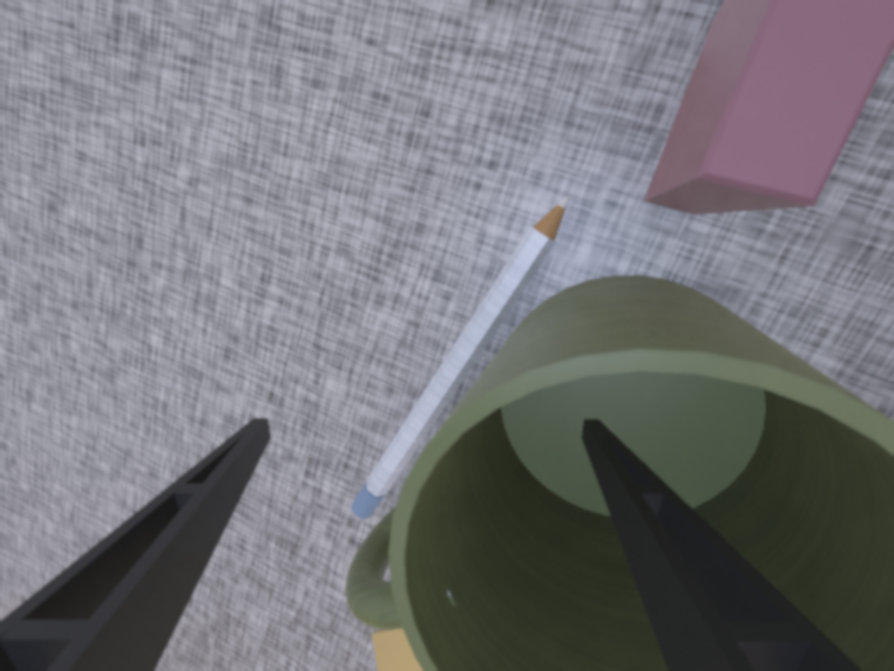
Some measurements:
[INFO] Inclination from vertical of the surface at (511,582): 0 degrees
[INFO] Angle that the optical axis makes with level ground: 68 degrees
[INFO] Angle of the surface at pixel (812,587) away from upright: 0 degrees
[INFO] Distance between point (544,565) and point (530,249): 3.7 inches
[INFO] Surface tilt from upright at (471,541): 0 degrees
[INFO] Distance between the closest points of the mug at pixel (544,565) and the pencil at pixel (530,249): 0.2 inches
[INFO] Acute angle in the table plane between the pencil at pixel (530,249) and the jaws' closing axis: 59 degrees
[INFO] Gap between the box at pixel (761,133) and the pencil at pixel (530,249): 0.8 inches
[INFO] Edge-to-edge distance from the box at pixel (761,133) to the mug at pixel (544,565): 0.8 inches
